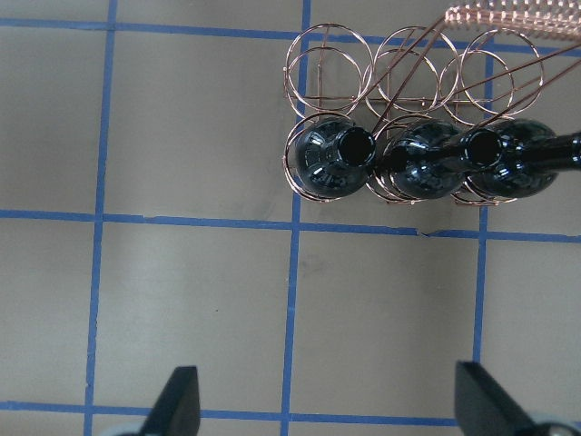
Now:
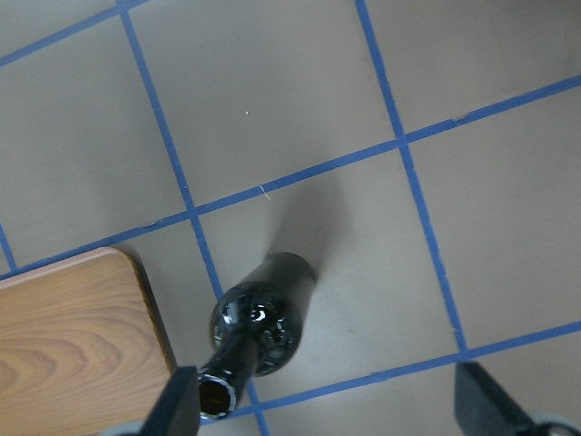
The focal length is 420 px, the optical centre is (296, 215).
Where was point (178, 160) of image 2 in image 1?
out of view
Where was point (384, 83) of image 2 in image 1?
[101, 167]
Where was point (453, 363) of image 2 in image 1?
[76, 413]
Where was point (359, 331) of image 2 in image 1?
[9, 361]
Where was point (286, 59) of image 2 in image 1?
[32, 117]
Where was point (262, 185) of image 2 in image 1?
out of view
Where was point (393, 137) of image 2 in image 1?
[93, 212]
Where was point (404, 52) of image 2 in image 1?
[125, 150]
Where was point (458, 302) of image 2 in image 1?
[98, 363]
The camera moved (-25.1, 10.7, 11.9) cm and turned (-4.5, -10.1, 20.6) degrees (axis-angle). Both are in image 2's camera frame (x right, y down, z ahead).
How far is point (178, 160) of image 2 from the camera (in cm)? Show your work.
Match in image 1: out of view, so can't triangulate
Estimated depth: about 47.0 cm
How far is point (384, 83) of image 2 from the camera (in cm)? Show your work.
Match in image 1: (101, 167)
Lens distortion: small
Without the rotation = (101, 167) rotated by (4.5, 10.1, -20.6) degrees = (173, 193)
Disparity in x = 173 - 384 = -211 px
Pixels from centre = 173 - 296 = -123 px
Depth = (focal length * move right - pixels from centre * move ahead) / disparity = (420 * (-25.1) - (-123) * 11.9) / (-211) = (-10542 - (-1463.7)) / (-211) = -9078.3 / (-211) = 43.0 cm
